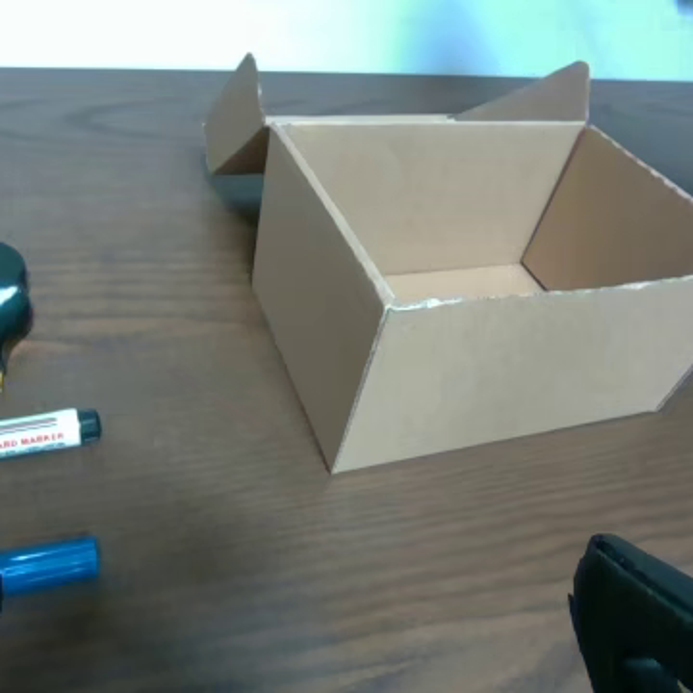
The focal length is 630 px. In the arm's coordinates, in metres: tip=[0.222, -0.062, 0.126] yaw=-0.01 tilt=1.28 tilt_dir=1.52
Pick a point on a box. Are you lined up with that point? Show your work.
Box: pixel (578, 268)
Where the gripper would land if it went straight down: below the image
Error right in the image ≈ 0.191 m
Error up in the image ≈ 0.258 m
Image right, in the arm's axes = (cos(yaw), sin(yaw)) = (cos(-0.01), sin(-0.01)) = (1.000, -0.010)
Image up, in the arm's axes = (-sin(yaw), cos(yaw)) = (0.010, 1.000)
Move = error right × image right + error up × image up = 0.191 × (1.000, -0.010) + 0.258 × (0.010, 1.000) = (0.194, 0.256) m
New position = tip + move = (0.222, -0.062) + (0.194, 0.256) = (0.416, 0.194) m
Distance to move = √(0.194² + 0.256²) = 0.321 m
Lined up (within 0.02 m)? 0.321 ≥ 0.02, so no
